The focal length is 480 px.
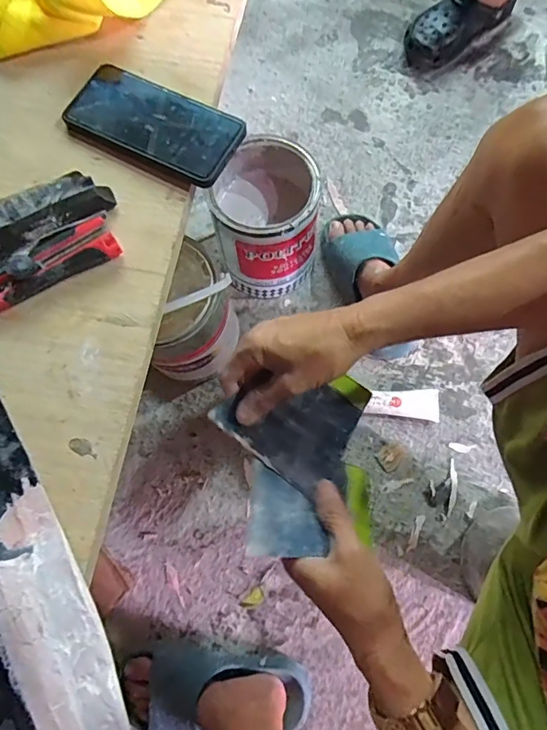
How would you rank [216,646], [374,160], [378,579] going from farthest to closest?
[374,160], [216,646], [378,579]

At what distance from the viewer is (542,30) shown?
3.245 ft

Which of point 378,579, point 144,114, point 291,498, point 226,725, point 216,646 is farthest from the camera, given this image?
point 216,646

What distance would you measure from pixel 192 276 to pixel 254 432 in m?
0.298

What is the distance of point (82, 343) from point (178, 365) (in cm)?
30.4

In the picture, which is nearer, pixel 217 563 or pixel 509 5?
pixel 217 563

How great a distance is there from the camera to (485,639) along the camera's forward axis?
1.432ft

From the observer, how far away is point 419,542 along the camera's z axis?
2.391 feet

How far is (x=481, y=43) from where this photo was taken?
3.194ft

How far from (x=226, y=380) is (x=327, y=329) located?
0.097 meters

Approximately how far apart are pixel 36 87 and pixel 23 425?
0.344 metres

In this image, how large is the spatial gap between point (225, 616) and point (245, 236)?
558 millimetres

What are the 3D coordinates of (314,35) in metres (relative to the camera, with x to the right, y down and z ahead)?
(0.087, -0.704, 1.020)

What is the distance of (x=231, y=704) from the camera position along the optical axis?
58.7cm

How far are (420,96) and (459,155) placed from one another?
0.495ft

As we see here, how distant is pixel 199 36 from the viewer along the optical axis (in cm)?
49.7

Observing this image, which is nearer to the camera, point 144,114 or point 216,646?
point 144,114

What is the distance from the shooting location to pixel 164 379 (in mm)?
825

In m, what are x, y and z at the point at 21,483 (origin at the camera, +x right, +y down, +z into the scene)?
(-0.187, 0.089, 0.356)

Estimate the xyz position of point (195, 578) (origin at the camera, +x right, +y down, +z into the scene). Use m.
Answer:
(-0.120, 0.326, 0.729)

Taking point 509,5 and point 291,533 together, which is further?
point 509,5

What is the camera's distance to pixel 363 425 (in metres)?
0.780

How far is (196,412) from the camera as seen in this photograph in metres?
0.793
